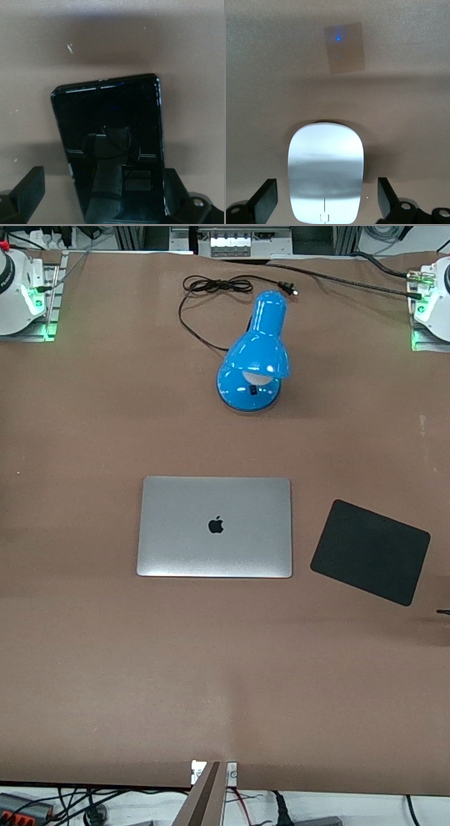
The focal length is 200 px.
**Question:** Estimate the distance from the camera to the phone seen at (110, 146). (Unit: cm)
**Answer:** 14.1 cm

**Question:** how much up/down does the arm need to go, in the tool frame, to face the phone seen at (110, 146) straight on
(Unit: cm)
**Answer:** up by 2.9 cm

